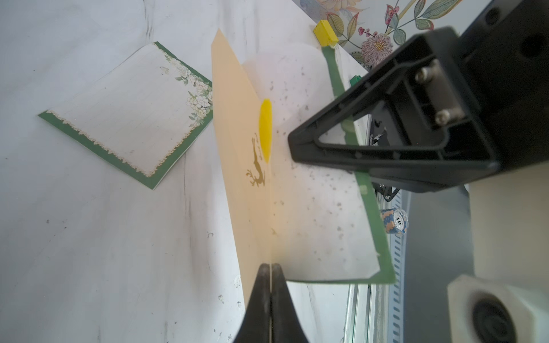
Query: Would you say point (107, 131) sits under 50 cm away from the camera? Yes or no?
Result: yes
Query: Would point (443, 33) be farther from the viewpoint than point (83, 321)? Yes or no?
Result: no
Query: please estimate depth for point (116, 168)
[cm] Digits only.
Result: 21.3
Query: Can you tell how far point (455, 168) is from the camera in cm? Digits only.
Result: 7.9
